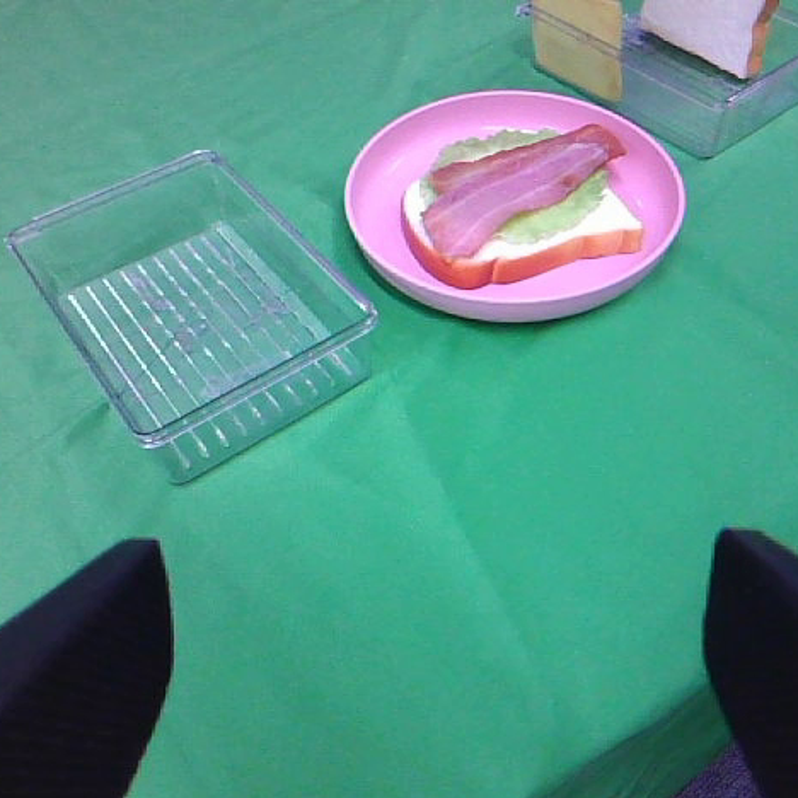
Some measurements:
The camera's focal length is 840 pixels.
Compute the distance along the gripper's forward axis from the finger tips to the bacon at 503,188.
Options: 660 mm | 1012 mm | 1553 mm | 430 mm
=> 430 mm
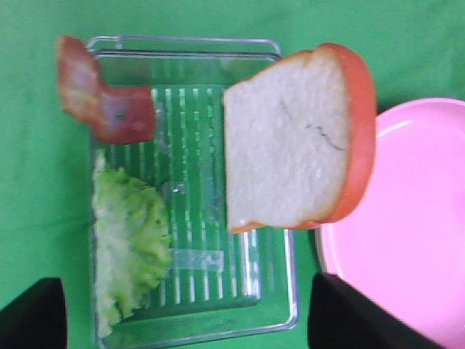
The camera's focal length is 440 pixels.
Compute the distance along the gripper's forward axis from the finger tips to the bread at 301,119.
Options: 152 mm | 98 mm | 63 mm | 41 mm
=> 152 mm
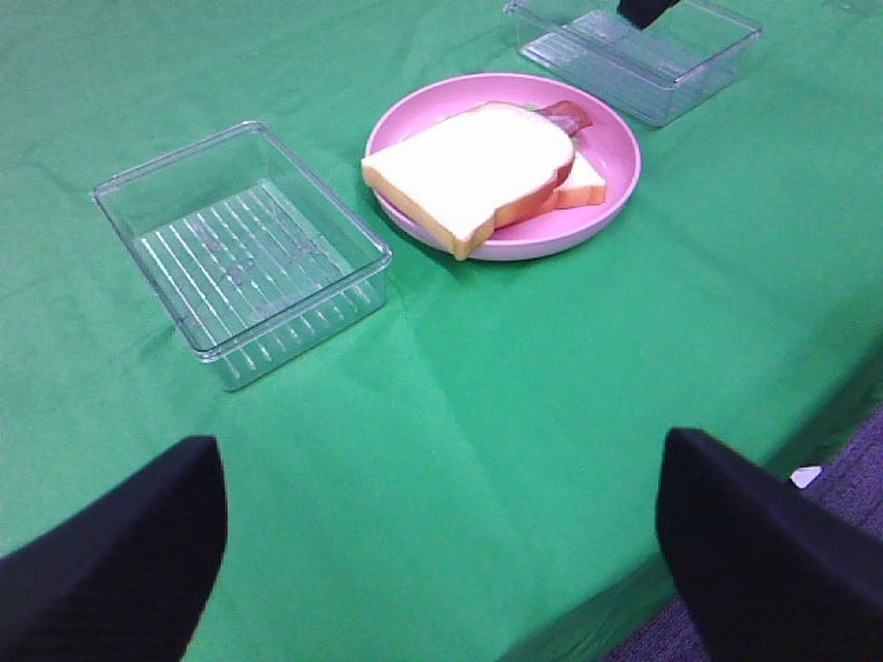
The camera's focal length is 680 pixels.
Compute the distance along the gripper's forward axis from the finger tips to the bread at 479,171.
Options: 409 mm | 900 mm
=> 409 mm
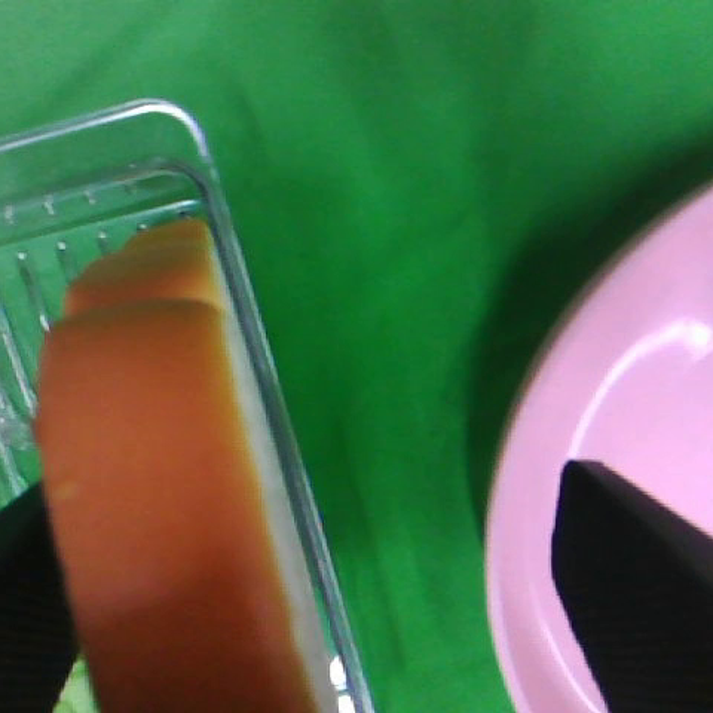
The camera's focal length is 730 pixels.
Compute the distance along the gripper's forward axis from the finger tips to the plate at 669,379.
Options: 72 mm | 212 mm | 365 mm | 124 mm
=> 72 mm
